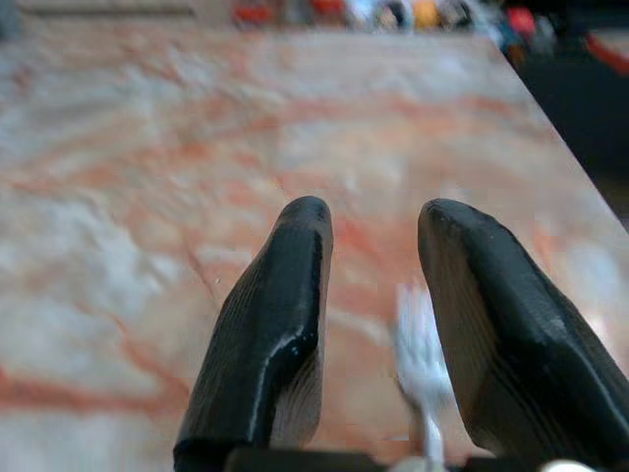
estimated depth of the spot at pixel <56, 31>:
0.861 metres
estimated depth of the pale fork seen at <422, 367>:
0.169 metres
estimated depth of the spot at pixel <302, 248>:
0.071 metres
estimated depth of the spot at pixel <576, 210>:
0.263 metres
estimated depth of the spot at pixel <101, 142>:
0.367 metres
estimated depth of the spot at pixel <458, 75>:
0.518 metres
